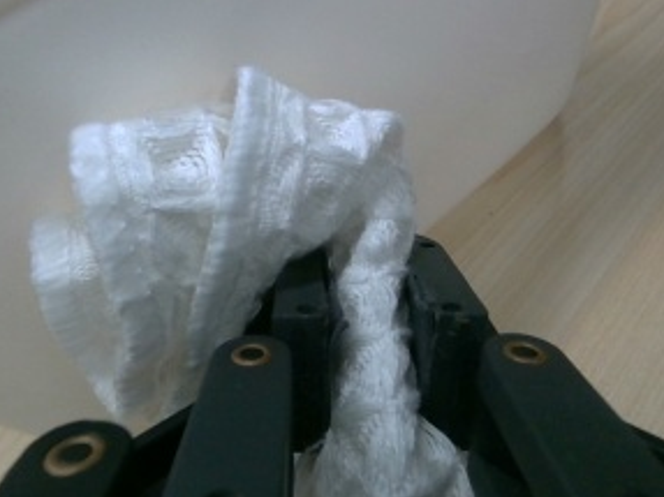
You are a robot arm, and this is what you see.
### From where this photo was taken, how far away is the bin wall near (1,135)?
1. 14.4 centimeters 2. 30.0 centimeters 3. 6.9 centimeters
3

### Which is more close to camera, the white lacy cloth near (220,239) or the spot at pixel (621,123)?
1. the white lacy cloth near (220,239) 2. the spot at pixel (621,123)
1

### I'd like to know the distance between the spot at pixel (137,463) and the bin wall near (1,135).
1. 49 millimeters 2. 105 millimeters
1

